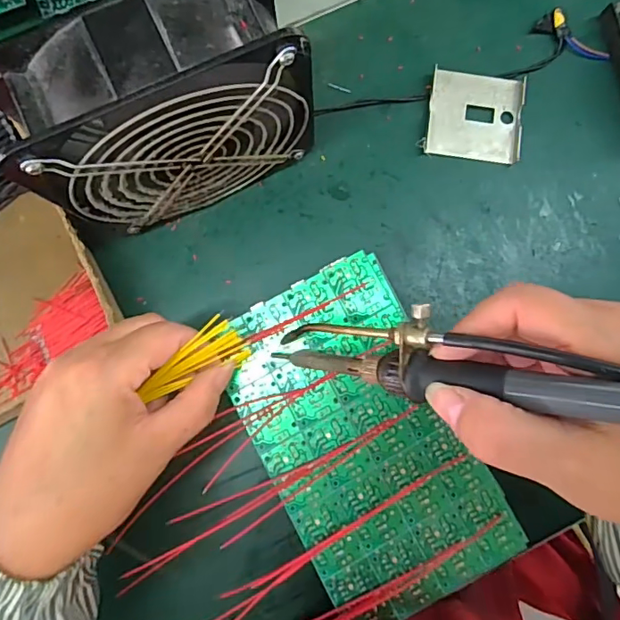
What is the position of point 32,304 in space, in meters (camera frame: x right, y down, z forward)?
(-0.190, -0.006, 0.360)

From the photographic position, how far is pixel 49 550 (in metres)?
0.211

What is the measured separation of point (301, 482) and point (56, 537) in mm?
117

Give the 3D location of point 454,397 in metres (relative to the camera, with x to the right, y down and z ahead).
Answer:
(0.054, 0.031, 0.191)

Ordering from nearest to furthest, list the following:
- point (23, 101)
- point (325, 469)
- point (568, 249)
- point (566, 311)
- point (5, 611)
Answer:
point (566, 311), point (5, 611), point (23, 101), point (325, 469), point (568, 249)

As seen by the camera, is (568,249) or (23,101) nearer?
(23,101)

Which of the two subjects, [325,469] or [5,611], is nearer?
[5,611]

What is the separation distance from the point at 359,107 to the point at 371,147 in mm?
33

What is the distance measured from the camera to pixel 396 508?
0.278 metres

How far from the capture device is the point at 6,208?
14.37 inches

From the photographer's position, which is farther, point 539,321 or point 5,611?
point 5,611

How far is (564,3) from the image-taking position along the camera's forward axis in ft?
1.216

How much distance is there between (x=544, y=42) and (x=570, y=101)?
51mm

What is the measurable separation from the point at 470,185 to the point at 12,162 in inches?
11.20

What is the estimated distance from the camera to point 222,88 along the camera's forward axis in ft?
0.761

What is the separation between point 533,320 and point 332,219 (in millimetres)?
203

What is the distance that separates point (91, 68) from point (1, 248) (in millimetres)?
201

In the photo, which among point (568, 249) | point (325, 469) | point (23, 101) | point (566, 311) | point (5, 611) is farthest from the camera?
point (568, 249)

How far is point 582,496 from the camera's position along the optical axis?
181 millimetres

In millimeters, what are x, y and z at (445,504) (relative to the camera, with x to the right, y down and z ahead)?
(73, 101, 277)

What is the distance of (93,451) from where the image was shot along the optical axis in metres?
0.216

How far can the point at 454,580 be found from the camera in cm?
27.4

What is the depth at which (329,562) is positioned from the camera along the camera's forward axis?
0.909 feet
